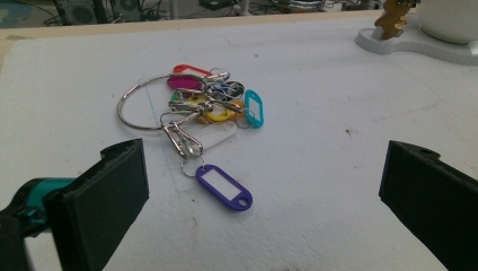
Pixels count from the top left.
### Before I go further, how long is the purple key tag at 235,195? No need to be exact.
5 cm

